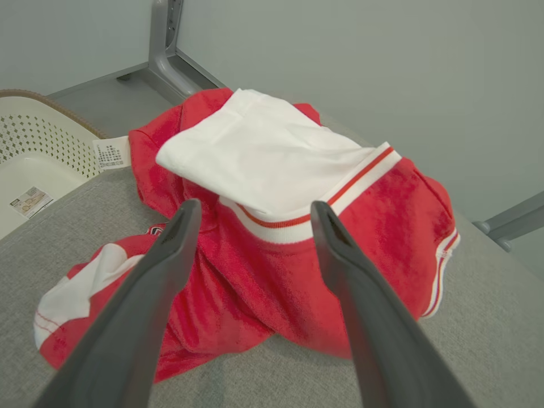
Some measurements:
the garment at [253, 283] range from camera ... 7 in.
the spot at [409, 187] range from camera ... 7 in.
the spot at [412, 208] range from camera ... 7 in.
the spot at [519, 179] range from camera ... 23 in.
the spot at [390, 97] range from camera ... 24 in.
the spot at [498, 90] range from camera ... 21 in.
